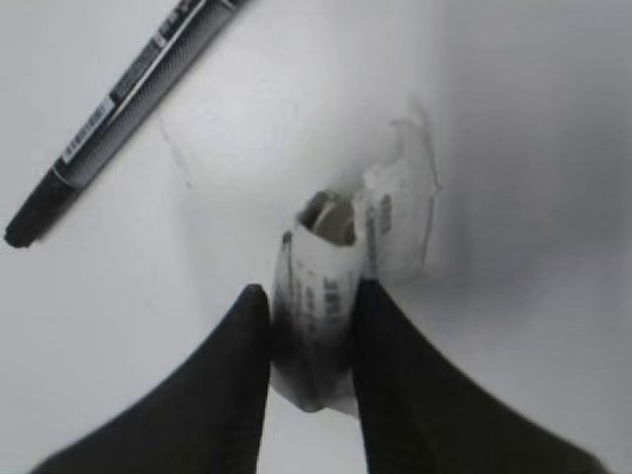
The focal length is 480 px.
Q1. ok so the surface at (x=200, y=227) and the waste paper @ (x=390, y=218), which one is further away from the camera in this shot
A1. surface at (x=200, y=227)

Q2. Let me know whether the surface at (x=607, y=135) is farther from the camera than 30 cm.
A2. Nope

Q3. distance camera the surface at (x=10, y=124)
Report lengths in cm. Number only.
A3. 13.0

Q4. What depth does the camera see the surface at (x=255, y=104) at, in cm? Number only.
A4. 12.5

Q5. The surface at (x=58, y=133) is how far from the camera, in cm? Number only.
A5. 13.0

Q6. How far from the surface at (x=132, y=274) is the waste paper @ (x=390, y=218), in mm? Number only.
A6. 79

